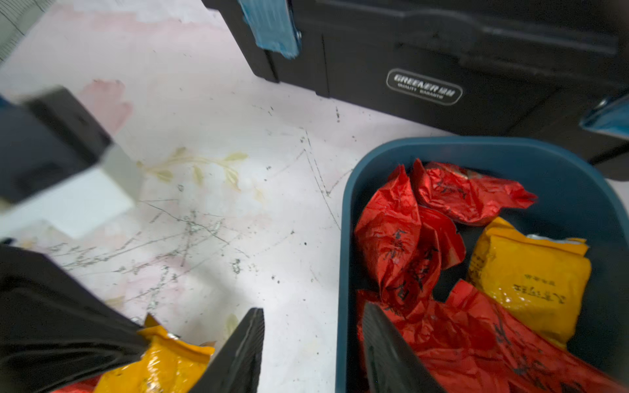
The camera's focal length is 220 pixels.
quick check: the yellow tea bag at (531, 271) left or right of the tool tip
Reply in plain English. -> In this image, the yellow tea bag at (531, 271) sits on the gripper's right.
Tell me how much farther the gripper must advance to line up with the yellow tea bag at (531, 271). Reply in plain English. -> To be level with the yellow tea bag at (531, 271), the gripper must still advance 1.7 in.
